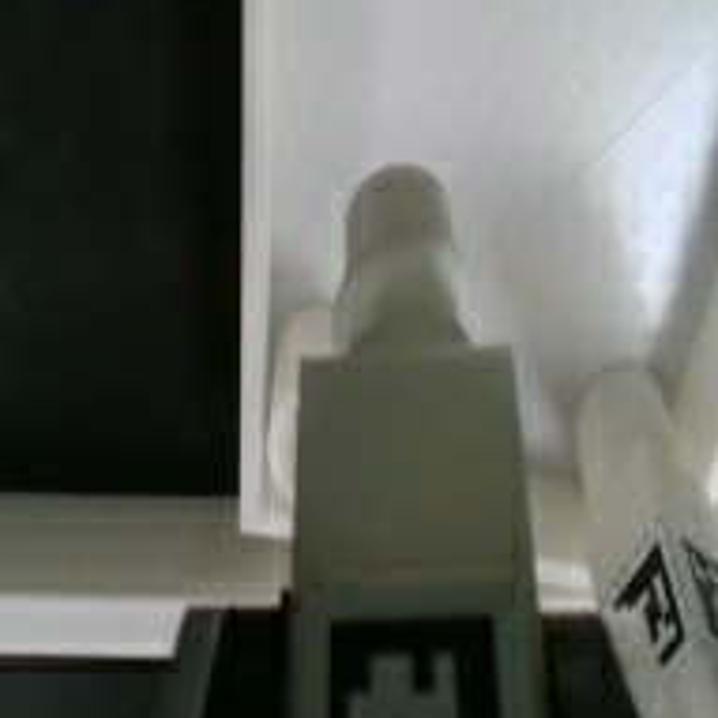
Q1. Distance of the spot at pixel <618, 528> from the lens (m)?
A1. about 0.20 meters

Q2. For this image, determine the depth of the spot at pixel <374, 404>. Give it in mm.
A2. about 79 millimeters

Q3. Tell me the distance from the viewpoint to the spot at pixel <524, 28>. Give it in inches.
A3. about 7 inches

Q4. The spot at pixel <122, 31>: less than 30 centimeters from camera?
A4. yes

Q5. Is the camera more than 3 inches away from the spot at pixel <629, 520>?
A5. yes

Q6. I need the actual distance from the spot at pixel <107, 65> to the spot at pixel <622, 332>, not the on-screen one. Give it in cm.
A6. about 18 centimeters

